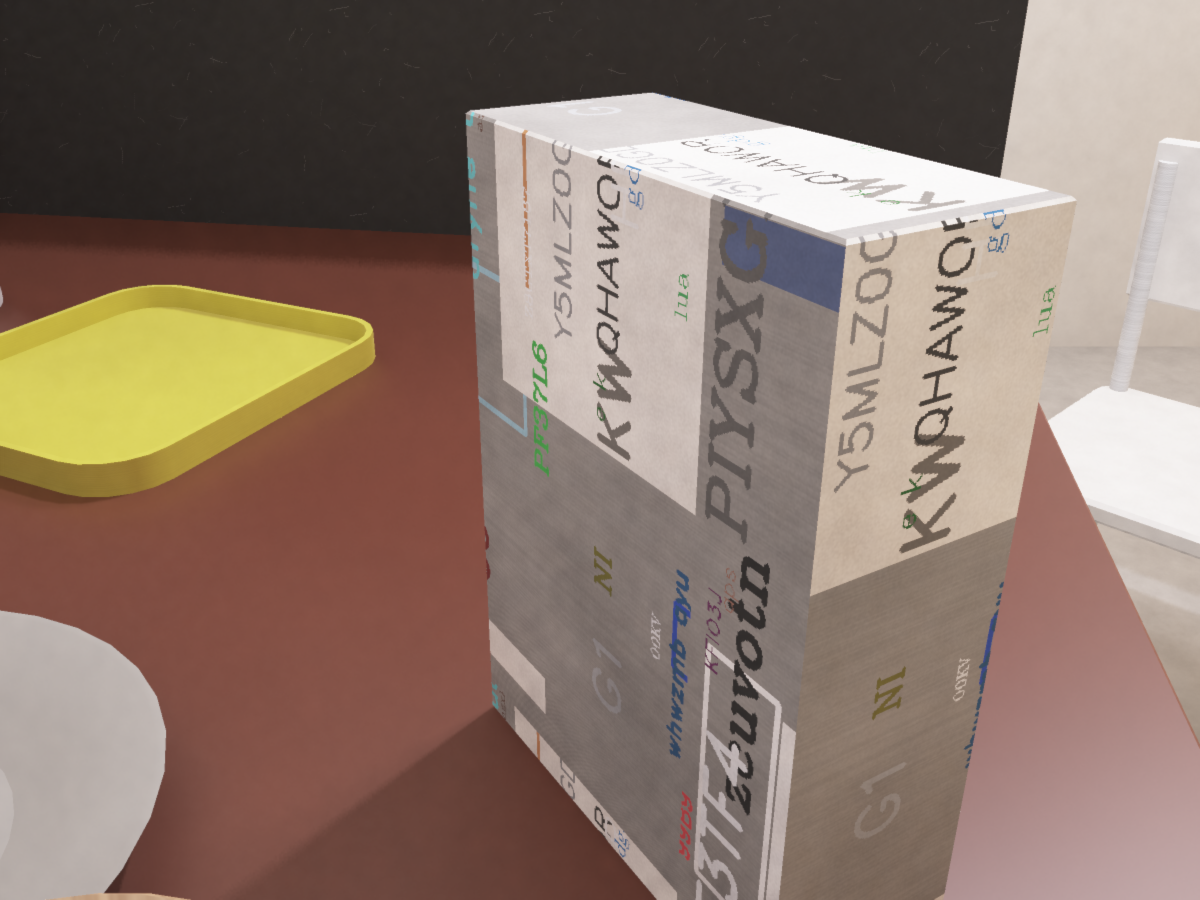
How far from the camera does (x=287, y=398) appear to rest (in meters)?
0.60

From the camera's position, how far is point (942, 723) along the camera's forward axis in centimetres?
26.9

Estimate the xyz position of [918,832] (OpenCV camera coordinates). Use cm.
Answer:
(7.9, 9.5, 28.3)

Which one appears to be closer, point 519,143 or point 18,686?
point 519,143

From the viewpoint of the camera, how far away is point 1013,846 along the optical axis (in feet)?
1.10

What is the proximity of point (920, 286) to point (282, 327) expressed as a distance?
1.872ft

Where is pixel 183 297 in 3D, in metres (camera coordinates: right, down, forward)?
(-0.271, -0.099, 0.742)

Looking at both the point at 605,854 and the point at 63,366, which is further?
the point at 63,366

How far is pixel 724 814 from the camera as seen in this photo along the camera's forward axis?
0.27 metres

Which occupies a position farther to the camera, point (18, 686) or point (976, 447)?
point (18, 686)

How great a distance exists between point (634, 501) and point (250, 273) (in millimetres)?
623

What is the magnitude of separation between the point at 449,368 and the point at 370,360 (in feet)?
0.15

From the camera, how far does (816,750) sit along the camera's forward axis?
24.5cm

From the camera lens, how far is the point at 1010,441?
0.789ft

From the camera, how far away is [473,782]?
35.7cm

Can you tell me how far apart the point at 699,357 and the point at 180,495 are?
0.36 meters

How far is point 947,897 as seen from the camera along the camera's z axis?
0.32 metres
